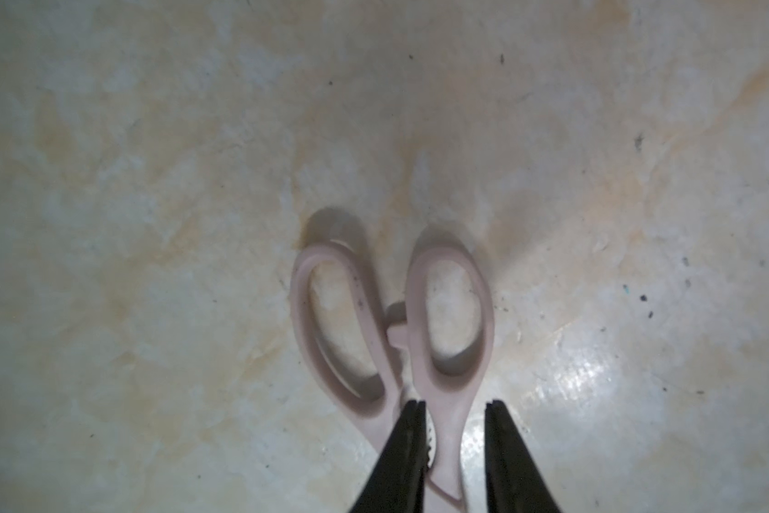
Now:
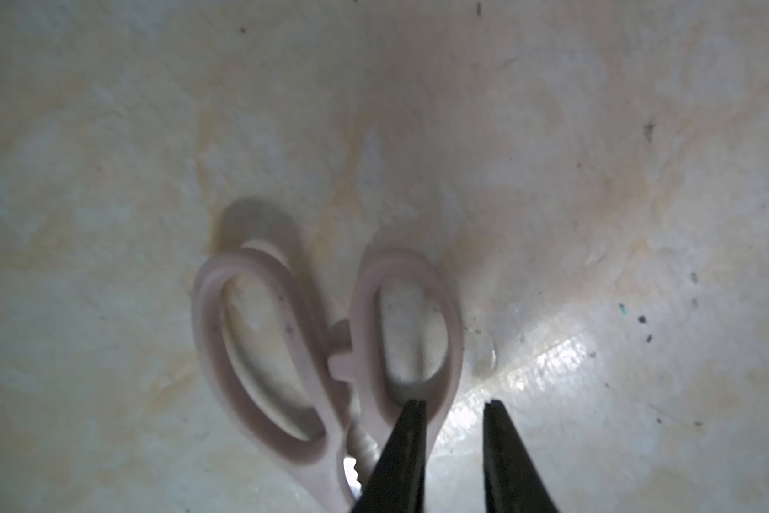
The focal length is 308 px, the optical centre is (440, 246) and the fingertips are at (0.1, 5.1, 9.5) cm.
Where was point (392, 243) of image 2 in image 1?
[436, 237]
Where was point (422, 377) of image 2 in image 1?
[460, 348]
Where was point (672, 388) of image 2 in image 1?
[674, 359]
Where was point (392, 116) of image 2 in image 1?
[437, 139]
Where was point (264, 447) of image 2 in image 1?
[337, 402]
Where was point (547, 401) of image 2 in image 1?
[566, 370]
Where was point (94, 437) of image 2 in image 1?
[199, 400]
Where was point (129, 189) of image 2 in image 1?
[242, 200]
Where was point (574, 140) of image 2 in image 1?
[578, 153]
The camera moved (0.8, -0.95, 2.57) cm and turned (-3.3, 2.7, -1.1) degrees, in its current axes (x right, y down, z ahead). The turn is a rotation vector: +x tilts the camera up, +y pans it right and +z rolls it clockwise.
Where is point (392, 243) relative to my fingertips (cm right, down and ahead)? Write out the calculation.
Match in image 1: (436, 237)
Lens distortion: small
Corrected for the turn = (436, 237) rotated by (3.3, -2.7, 1.1) degrees = (422, 219)
Shift in x = 422 - 392 = 30 px
Pixels from centre = 422 - 440 = -18 px
Depth = (focal length · move right - pixels from centre · move ahead) / shift = (308 · 0.8 - (-18) · 2.57) / 30 = (246.4 - (-46.26)) / 30 = 292.66 / 30 = 9.8 cm
Right of the camera = (x - centre x) · depth / focal length = (392 - 440) · 9.8 / 308 = -1.5 cm
Down from the camera = (y - centre y) · depth / focal length = (243 - 246) · 9.8 / 308 = -0.1 cm
Offset = (right, down, depth) - fingertips = (-1.5, -0.1, 9.8) - (0.1, 5.1, 9.5) = (-1.6, -5.2, 0.3) cm
Between the fingers? no
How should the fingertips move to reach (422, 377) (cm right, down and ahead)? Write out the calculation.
Match in image 1: (460, 348)
Lens distortion: small
Corrected for the turn = (460, 348) rotated by (3.3, -2.7, 1.1) degrees = (443, 329)
Shift in y = 329 - 377 = -48 px
Pixels from centre = 329 - 246 = 83 px
Depth = (focal length · move down - pixels from centre · move ahead) / shift = (308 · (-0.95) - 83 · 2.57) / (-48) = (-292.6 - 213.31) / (-48) = -505.91 / (-48) = 10.5 cm
Right of the camera ≈ -0.6 cm
Down from the camera ≈ 4.2 cm
Offset = (right, down, depth) - fingertips = (-0.6, 4.2, 10.5) - (0.1, 5.1, 9.5) = (-0.7, -0.9, 1.0) cm
Between the fingers? maybe
